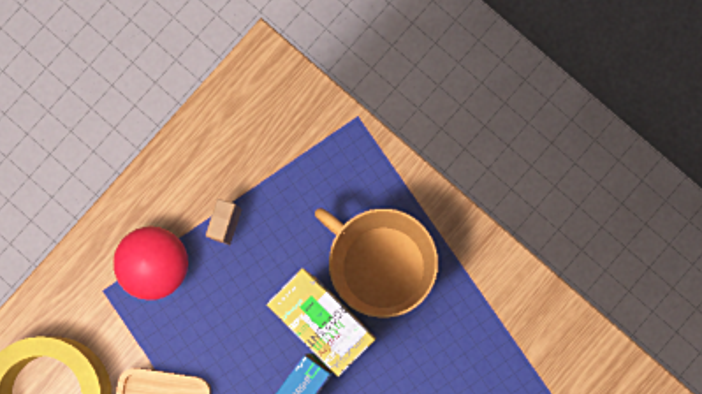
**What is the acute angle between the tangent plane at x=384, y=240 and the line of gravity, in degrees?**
90 deg

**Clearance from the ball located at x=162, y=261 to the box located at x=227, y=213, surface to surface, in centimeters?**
2.4 cm

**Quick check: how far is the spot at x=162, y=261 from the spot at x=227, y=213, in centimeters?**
7.1 cm

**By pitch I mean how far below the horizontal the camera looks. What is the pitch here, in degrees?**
84 deg

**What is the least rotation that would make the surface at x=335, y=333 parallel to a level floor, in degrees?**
0 deg

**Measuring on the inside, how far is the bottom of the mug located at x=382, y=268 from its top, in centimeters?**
8.7 cm

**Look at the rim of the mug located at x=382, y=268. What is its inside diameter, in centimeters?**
9.0 cm

